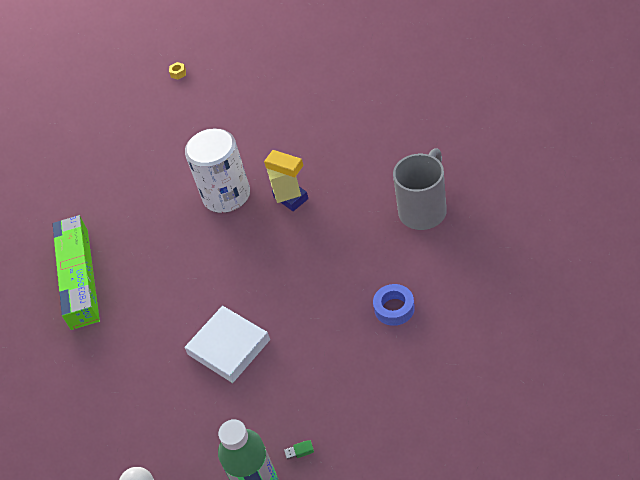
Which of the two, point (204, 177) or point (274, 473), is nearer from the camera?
point (274, 473)

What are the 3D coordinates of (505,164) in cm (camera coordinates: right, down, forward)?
(27.1, -11.0, 141.5)

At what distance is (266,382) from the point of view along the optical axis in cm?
124.7

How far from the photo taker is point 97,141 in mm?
1577

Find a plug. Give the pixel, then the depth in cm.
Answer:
[299, 450], 117.0 cm

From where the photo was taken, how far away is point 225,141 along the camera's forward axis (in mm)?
1374

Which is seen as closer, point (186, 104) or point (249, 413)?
point (249, 413)

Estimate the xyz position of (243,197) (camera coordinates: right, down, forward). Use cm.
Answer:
(-11.3, -6.3, 143.0)

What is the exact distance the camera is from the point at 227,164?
1365mm

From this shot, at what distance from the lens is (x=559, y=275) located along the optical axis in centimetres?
128.1

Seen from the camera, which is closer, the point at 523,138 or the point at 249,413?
the point at 249,413

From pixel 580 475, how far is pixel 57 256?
77.0 centimetres

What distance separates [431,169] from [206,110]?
0.43 meters

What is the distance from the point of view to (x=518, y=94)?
1499 millimetres

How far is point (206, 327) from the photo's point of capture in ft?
4.23

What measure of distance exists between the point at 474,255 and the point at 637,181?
259 millimetres

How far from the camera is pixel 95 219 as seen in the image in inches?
57.87

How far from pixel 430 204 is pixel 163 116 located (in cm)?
51.2
